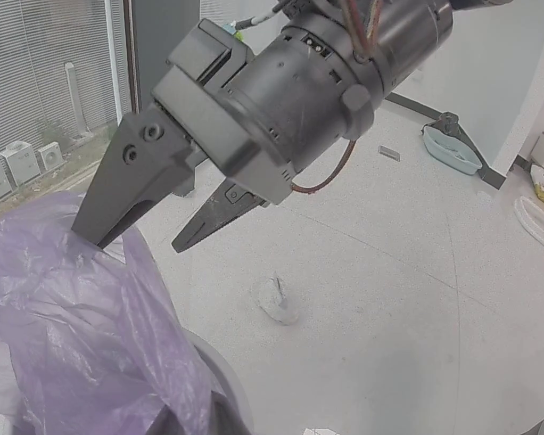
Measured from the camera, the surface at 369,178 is 115.5 cm away.
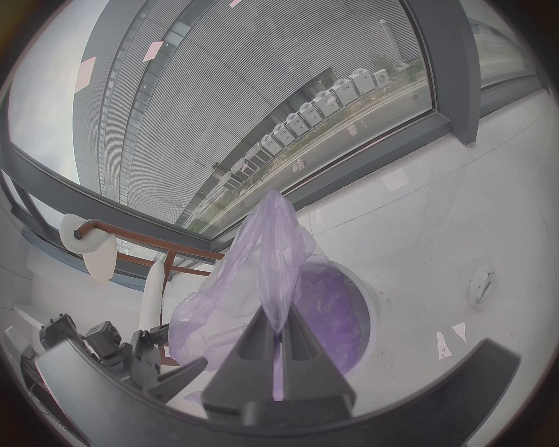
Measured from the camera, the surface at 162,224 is 80.5 cm away.
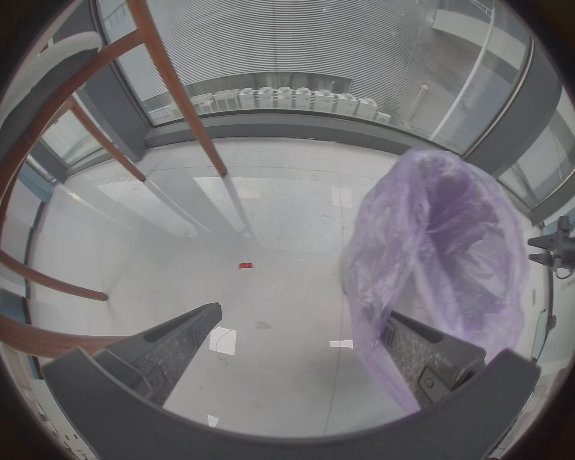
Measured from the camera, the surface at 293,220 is 36.3 cm away.
